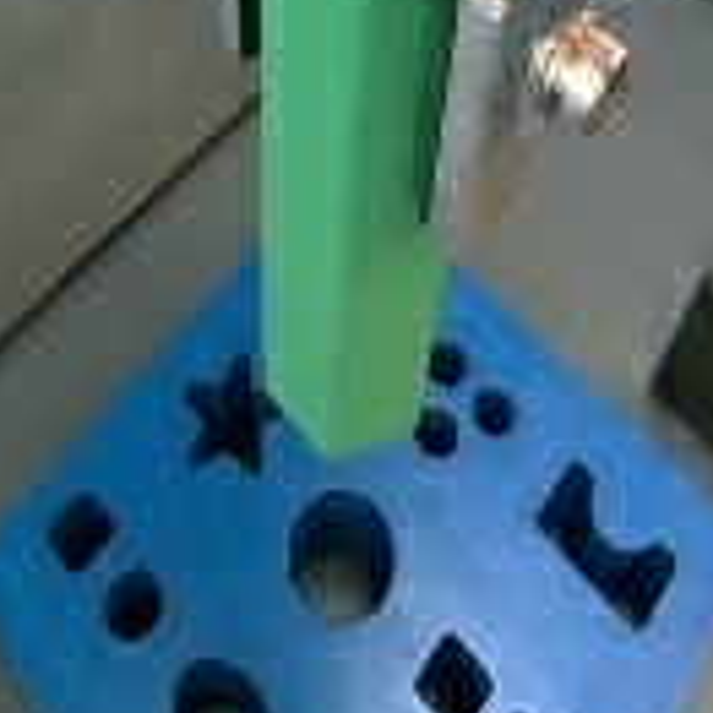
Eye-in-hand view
How far from the camera would you say the point at (193, 73) is? 470 mm
How much extra distance from the camera does the point at (171, 171) have compared with the point at (236, 601)? 135 mm
Estimate the distance between the camera and the blue block located at (389, 639). 330 mm
